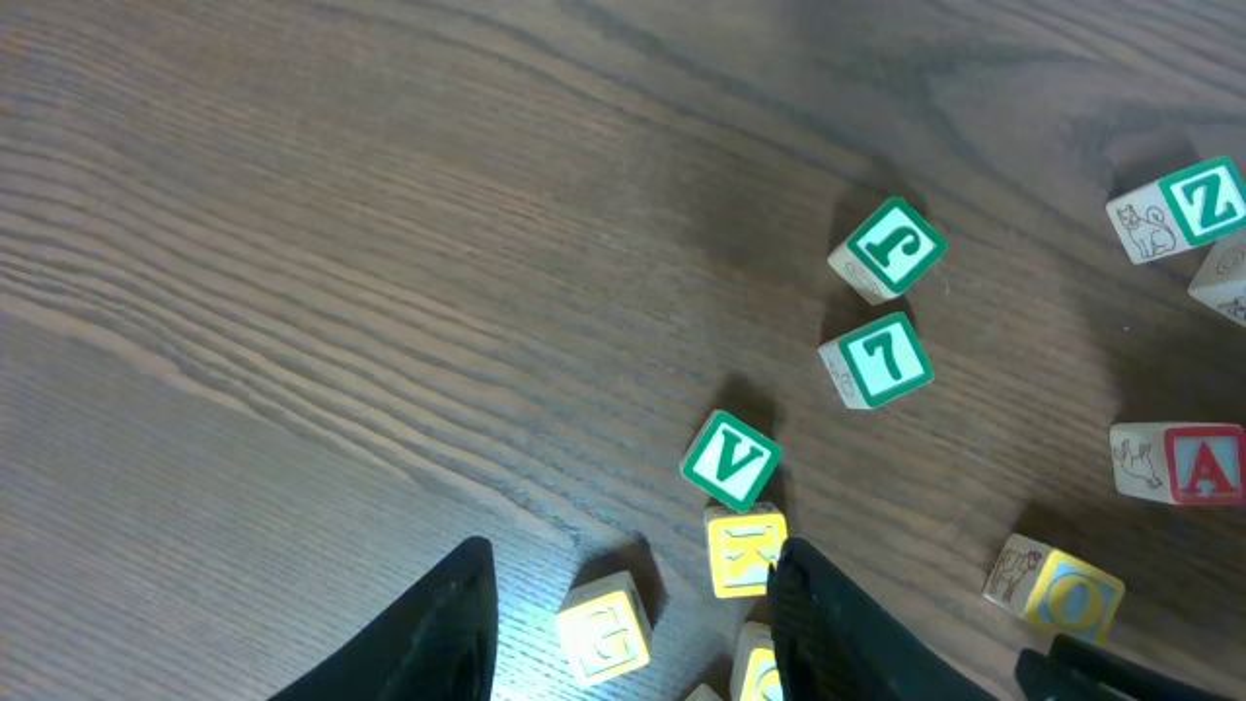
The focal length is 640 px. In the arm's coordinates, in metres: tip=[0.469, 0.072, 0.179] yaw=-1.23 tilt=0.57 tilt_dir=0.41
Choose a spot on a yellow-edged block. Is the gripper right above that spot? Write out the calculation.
Yellow-edged block: at (746, 536)
Spot straight below the gripper: (641, 475)
Error right in the image ≈ 0.041 m
Error up in the image ≈ -0.021 m
Image right, in the arm's axes = (cos(yaw), sin(yaw)) = (cos(-1.23), sin(-1.23)) = (0.334, -0.942)
Image up, in the arm's axes = (-sin(yaw), cos(yaw)) = (0.942, 0.334)
Move = error right × image right + error up × image up = 0.041 × (0.334, -0.942) + (-0.021) × (0.942, 0.334) = (-0.006, -0.046) m
Goal = tip + move = (0.469, 0.072) + (-0.006, -0.046) = (0.463, 0.026) m
Distance to move = √((-0.006)² + (-0.046)²) = 0.046 m
Lined up (within 0.02 m)? 0.046 ≥ 0.02, so no
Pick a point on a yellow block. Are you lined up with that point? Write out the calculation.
Yellow block: at (1079, 592)
Spot straight below the gripper: (641, 475)
Error right in the image ≈ 0.165 m
Error up in the image ≈ -0.040 m
Image right, in the arm's axes = (cos(yaw), sin(yaw)) = (cos(-1.23), sin(-1.23)) = (0.334, -0.942)
Image up, in the arm's axes = (-sin(yaw), cos(yaw)) = (0.942, 0.334)
Move = error right × image right + error up × image up = 0.165 × (0.334, -0.942) + (-0.040) × (0.942, 0.334) = (0.017, -0.169) m
Goal = tip + move = (0.469, 0.072) + (0.017, -0.169) = (0.486, -0.097) m
Distance to move = √(0.017² + (-0.169)²) = 0.170 m
Lined up (within 0.02 m)? 0.170 ≥ 0.02, so no
